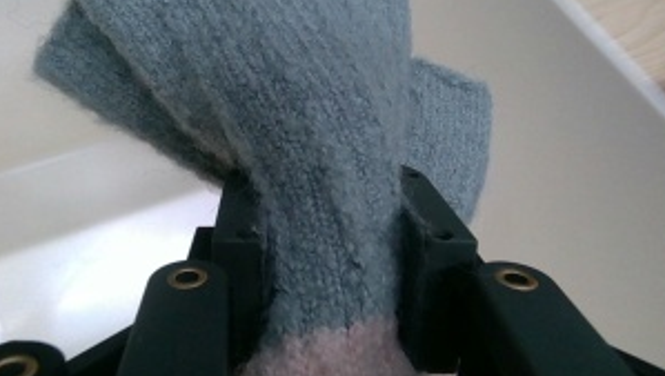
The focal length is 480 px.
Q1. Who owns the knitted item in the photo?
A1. Can't tell from the photo.

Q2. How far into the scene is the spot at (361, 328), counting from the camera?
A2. 0.084 m

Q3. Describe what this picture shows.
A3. A black gripper pinches a fuzzy grey-blue knitted item with a pinkish section, above pale, smooth surfaces.

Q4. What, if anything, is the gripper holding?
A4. The gripper is holding a soft, knitted grey-blue item with a pinkish part.

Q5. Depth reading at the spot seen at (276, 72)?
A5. 0.085 m

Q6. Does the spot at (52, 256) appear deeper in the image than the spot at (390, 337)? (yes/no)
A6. Yes

